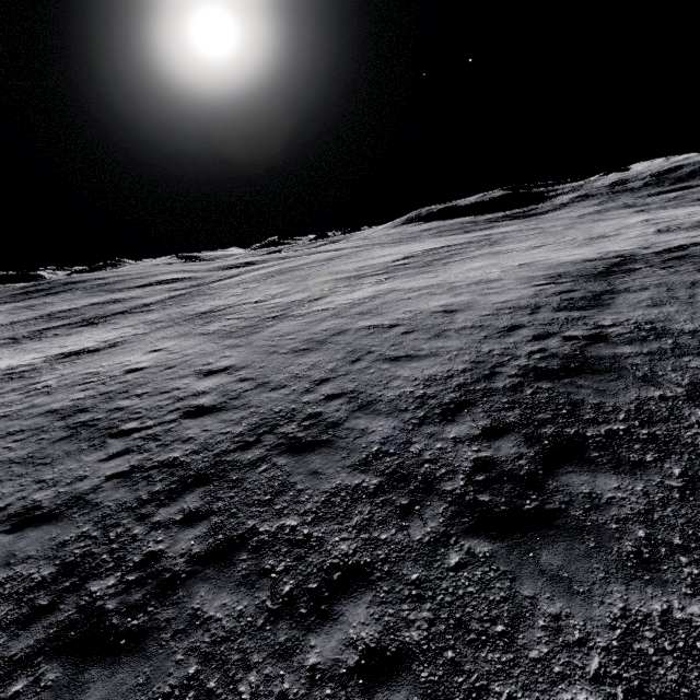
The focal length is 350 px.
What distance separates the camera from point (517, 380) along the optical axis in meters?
7.94

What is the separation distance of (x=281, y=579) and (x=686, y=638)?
463 centimetres

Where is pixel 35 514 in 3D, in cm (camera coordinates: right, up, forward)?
(-675, -353, 751)

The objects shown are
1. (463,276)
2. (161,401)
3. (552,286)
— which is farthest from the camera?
(463,276)

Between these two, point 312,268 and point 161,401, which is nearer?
point 161,401

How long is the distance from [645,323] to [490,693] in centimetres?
906

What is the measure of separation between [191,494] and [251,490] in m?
1.30

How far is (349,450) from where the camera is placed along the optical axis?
7.17 metres

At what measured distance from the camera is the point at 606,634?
369 centimetres

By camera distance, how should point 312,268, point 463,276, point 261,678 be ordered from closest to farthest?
point 261,678 < point 463,276 < point 312,268

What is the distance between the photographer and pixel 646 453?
216 inches

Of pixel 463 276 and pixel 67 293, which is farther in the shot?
pixel 67 293

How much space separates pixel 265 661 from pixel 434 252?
32.5 meters

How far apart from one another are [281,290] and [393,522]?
85.0 ft

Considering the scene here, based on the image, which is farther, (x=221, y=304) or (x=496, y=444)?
(x=221, y=304)

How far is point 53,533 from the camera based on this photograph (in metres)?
6.88

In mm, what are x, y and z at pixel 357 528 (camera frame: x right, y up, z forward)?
(111, -2794, 5469)

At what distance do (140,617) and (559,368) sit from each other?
897 centimetres

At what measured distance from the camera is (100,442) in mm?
9922

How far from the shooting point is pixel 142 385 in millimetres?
13625

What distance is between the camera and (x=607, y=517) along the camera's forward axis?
187 inches

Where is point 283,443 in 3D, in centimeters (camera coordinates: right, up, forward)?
(-149, -210, 786)

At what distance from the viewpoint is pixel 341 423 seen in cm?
803
